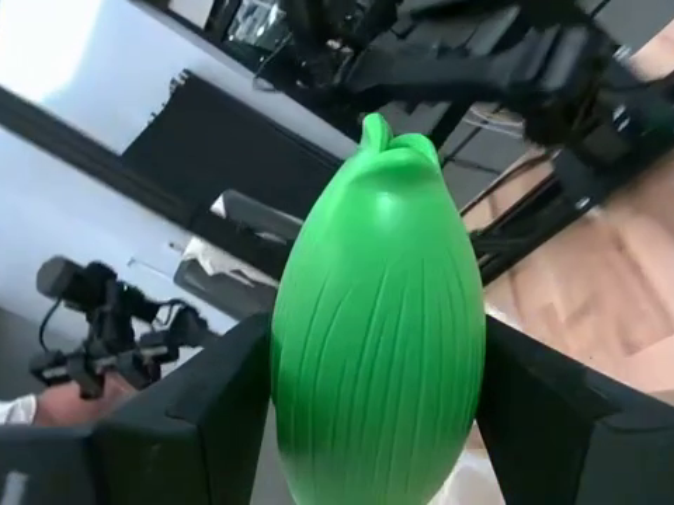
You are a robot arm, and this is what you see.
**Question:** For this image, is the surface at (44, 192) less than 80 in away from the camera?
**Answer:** no

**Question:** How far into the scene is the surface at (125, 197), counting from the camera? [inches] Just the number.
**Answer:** 21.5

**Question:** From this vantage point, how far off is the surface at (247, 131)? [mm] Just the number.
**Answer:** 3127

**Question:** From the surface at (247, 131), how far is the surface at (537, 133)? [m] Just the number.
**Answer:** 2.877

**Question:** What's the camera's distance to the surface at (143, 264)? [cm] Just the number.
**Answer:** 287.4

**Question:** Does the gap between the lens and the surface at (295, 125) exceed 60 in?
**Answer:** yes

